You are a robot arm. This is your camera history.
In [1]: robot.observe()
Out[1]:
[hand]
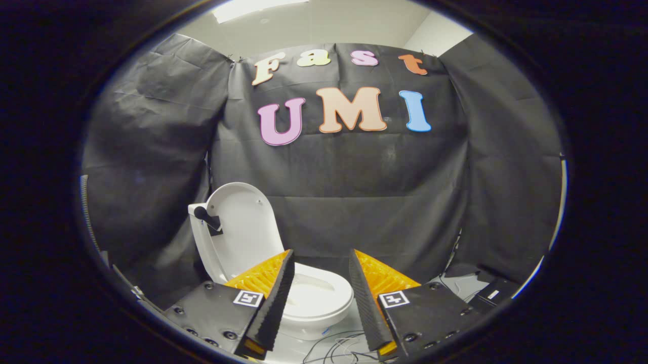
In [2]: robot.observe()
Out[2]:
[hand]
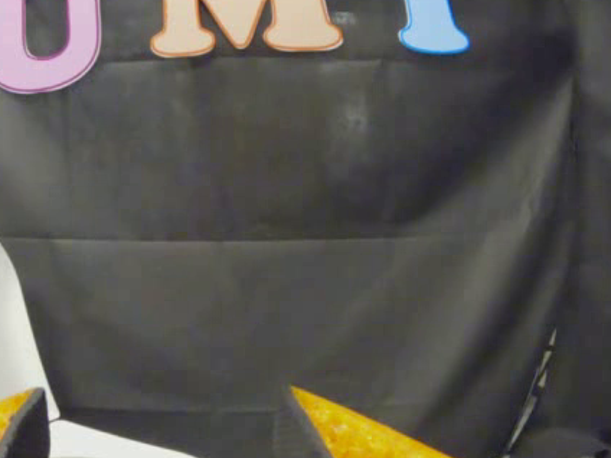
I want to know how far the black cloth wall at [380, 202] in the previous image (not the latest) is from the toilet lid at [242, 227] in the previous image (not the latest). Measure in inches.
approx. 24.5 inches
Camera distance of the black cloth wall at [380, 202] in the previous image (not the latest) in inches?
approx. 30.7 inches
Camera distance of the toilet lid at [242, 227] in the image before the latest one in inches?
approx. 20.5 inches
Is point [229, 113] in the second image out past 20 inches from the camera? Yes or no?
yes
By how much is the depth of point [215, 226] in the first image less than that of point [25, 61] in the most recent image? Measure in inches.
11.6 inches
